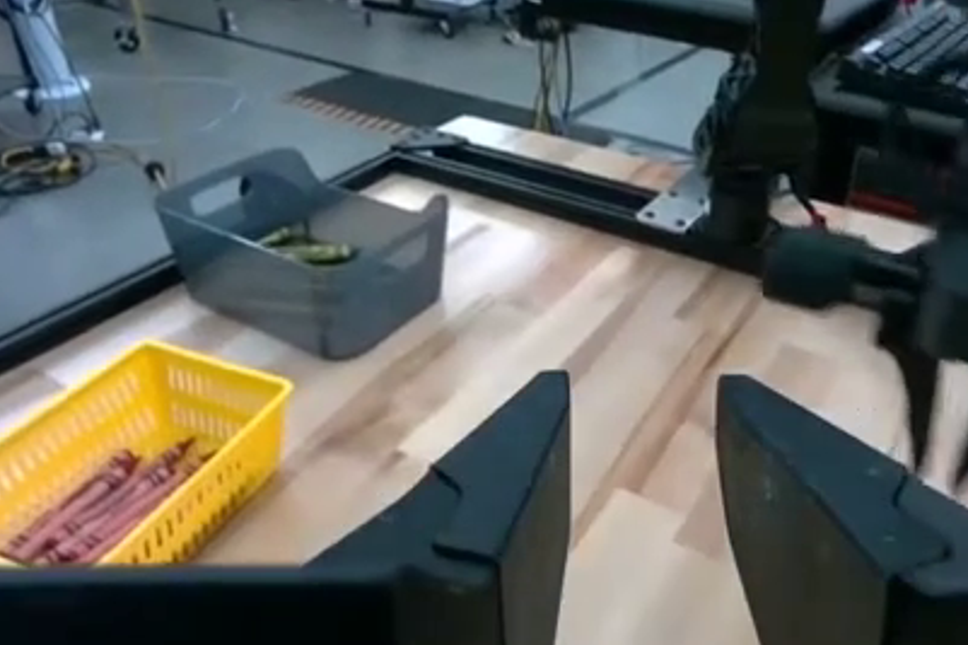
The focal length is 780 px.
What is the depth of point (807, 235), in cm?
35.7
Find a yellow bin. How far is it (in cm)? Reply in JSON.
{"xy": [170, 394], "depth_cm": 47.6}
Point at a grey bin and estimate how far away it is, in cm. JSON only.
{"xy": [324, 308], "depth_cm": 52.8}
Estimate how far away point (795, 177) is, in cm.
63.2
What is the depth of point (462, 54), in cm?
404.6
